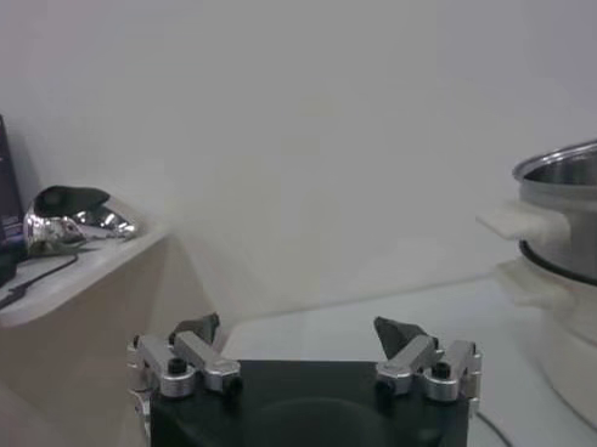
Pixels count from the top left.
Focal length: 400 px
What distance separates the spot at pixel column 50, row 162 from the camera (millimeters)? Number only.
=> 683
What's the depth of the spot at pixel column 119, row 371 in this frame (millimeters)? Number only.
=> 757
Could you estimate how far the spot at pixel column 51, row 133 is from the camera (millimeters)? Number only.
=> 673
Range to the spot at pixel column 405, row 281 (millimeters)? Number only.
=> 682
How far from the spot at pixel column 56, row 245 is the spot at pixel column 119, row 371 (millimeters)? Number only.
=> 285
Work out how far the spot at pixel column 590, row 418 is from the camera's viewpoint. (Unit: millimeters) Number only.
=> 336
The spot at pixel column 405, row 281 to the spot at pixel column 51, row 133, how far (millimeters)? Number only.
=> 659
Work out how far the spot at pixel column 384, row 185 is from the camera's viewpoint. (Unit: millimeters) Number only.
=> 654
